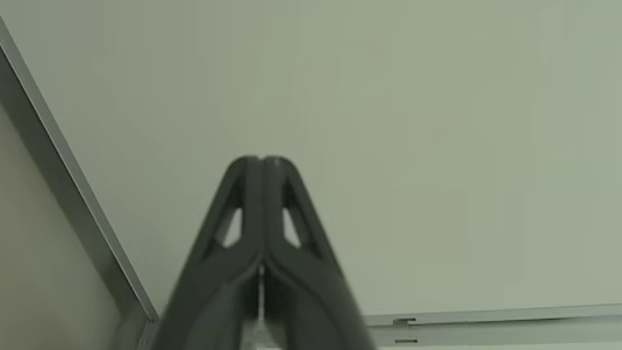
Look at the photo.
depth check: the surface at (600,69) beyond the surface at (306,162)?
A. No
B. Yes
A
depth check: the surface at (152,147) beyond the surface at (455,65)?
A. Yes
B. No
A
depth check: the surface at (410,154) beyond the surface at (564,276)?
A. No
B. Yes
A
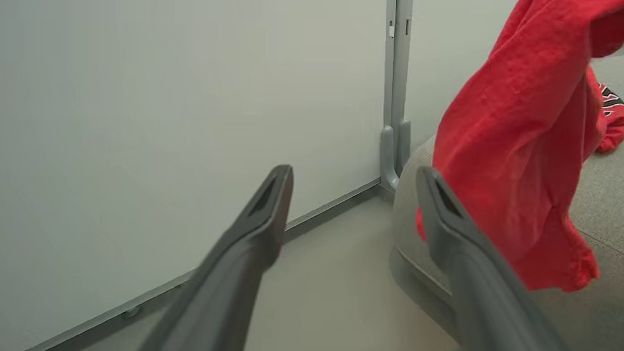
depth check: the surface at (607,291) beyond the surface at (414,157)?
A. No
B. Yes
A
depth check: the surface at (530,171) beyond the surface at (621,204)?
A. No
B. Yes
A
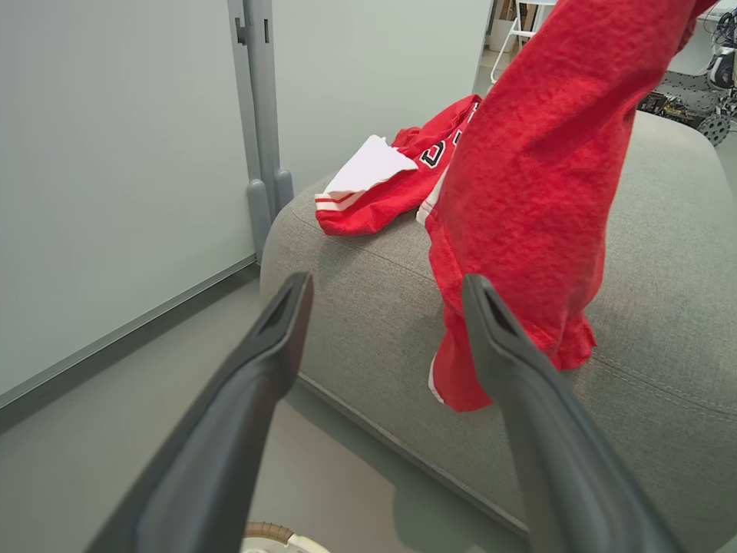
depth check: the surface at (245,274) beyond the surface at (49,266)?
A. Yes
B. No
A
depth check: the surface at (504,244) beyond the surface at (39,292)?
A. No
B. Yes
A
